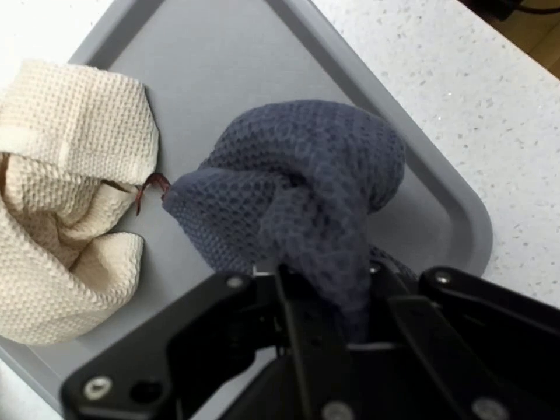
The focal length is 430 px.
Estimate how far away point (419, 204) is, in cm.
29.5
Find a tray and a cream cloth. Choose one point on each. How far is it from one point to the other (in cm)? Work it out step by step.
Tray: pixel (228, 58), depth ≈ 29.1 cm
Cream cloth: pixel (30, 251), depth ≈ 26.1 cm
Offset across the image ≈ 17.7 cm
Depth offset = 29.1 − 26.1 = 3.0 cm
Straight-line distance = √(offset across the image² + depth offset²) = √(17.7² + 3.0²) = 18.0 cm
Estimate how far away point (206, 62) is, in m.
0.30
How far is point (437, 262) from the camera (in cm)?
30.5
